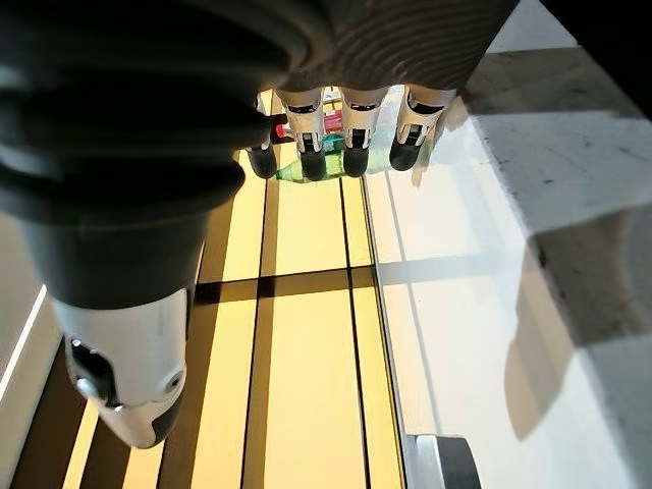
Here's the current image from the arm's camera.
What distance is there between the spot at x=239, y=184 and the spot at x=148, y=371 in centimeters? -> It comes to 4.8 centimetres.
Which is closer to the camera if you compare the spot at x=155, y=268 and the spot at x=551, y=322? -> the spot at x=155, y=268
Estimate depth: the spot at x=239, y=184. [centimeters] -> Around 6.8 centimetres.
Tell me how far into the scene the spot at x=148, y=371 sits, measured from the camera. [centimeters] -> 7.5 centimetres or so.
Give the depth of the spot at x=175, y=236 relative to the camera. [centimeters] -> 6.2 centimetres.
